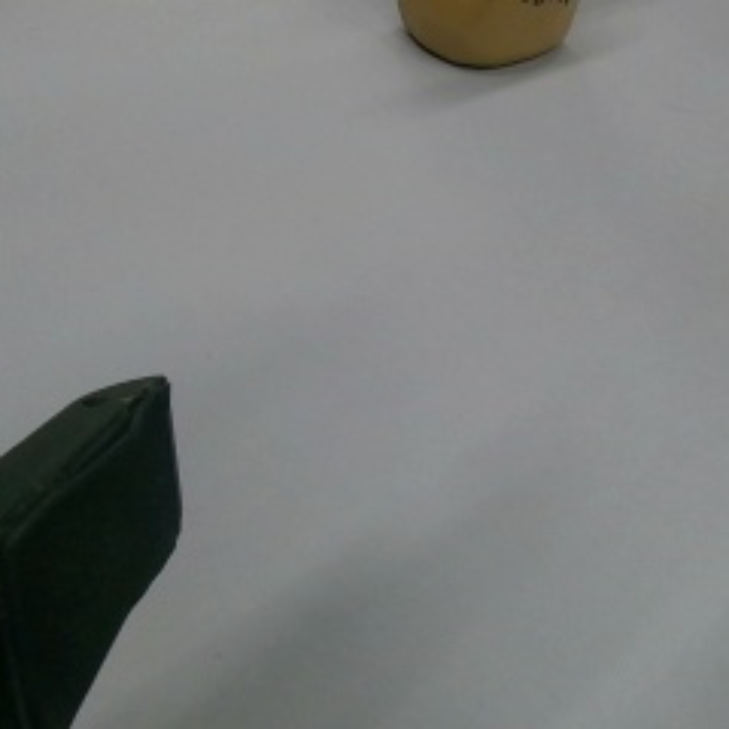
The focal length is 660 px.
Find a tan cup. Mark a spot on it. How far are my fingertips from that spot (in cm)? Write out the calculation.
Where the fingertips would meet: pixel (464, 402), depth ≈ 11.2 cm
Tan cup: pixel (481, 34), depth ≈ 28.1 cm
Ahead = object depth − fingertip depth = 28.1 − 11.2 = 16.9 cm
Right of the fingertips ≈ 2.4 cm
Down from the fingertips ≈ -14.7 cm
Total distance = √(ahead² + right² + down²) = √(16.9² + 2.4² + (-14.7)²) = 22.5 cm
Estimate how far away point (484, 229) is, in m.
0.22
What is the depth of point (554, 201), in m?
0.23
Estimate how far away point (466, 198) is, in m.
0.23
